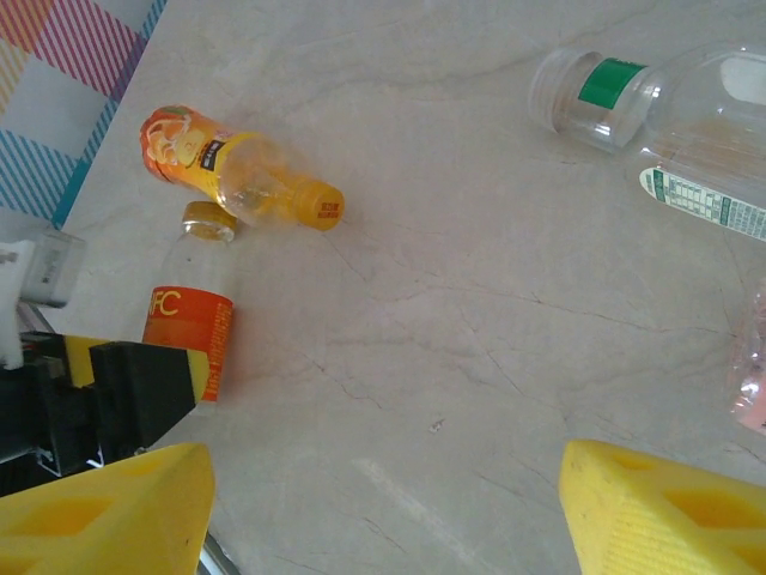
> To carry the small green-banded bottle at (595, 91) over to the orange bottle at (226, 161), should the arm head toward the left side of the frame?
Yes.
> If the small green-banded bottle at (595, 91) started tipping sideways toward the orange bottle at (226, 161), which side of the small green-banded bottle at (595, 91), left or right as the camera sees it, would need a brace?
Left.
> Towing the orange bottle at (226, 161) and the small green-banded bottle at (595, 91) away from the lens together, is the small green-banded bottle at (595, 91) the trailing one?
Yes.
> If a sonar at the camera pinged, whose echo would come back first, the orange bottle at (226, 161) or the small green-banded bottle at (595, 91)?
The small green-banded bottle.
